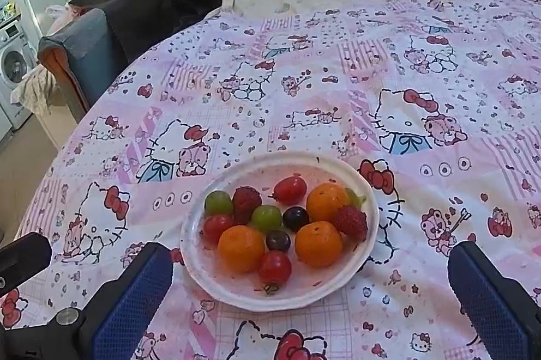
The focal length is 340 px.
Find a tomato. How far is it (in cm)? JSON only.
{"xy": [276, 267], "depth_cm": 28.5}
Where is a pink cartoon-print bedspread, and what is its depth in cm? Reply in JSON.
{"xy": [491, 120], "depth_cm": 38.6}
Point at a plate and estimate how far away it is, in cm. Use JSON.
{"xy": [306, 287], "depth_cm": 27.9}
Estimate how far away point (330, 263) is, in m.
0.290
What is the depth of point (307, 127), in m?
0.451
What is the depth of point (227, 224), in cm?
32.5
